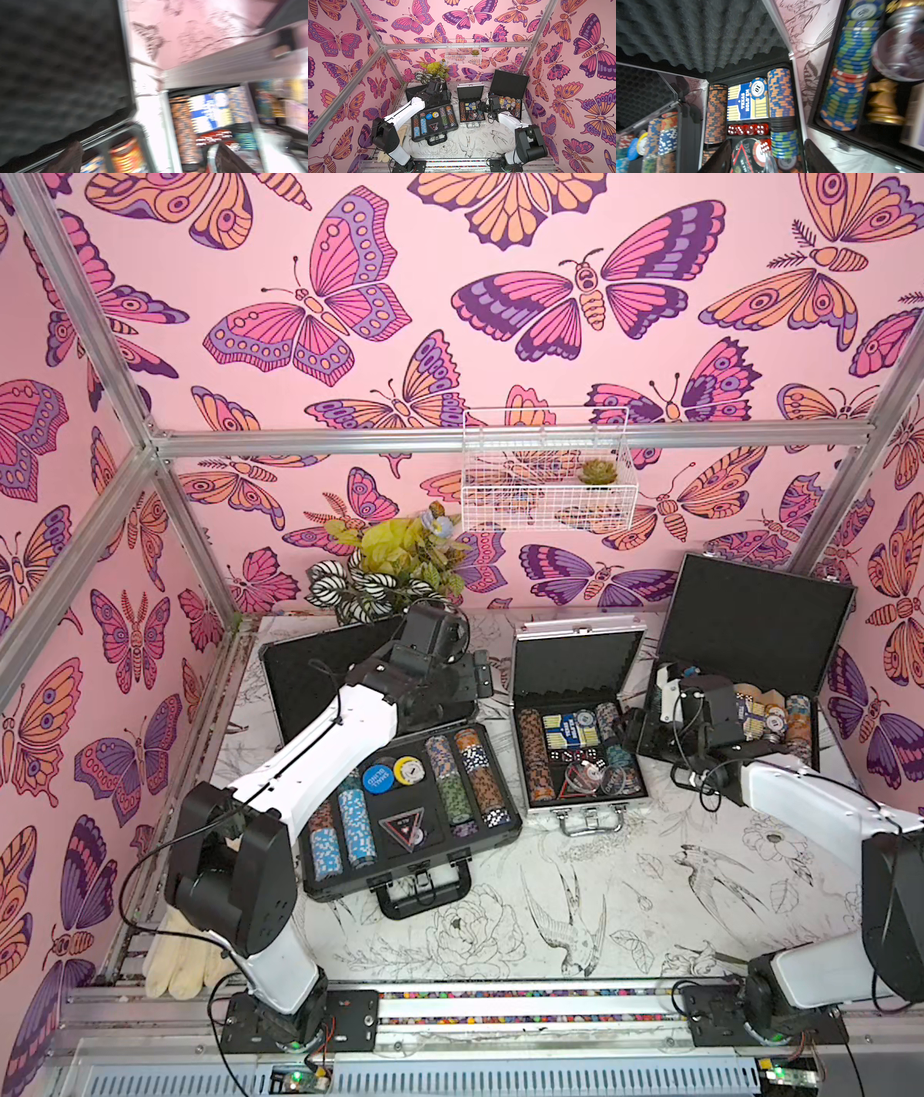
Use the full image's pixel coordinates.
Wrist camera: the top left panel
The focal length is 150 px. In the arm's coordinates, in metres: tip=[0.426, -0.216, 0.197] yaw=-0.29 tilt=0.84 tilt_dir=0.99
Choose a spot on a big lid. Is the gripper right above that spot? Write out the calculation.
Big lid: at (25, 52)
Where the gripper would land: (122, 133)
Offset right in the picture: about -0.110 m
Offset up in the picture: about 0.078 m
Picture right, in the arm's axes = (cos(yaw), sin(yaw)) = (cos(-0.29), sin(-0.29)) = (0.958, -0.286)
Picture up, in the arm's axes = (-sin(yaw), cos(yaw)) = (0.286, 0.958)
Move = offset right * picture right + offset up * picture up = -0.110 * (0.958, -0.286) + 0.078 * (0.286, 0.958) = (-0.083, 0.106) m
New position = tip + move = (0.426, -0.216) + (-0.083, 0.106) = (0.343, -0.110) m
Distance to move = sqrt((-0.083)^2 + 0.106^2) = 0.135 m
Lined up (within 0.02 m)? 0.135 >= 0.02, so no
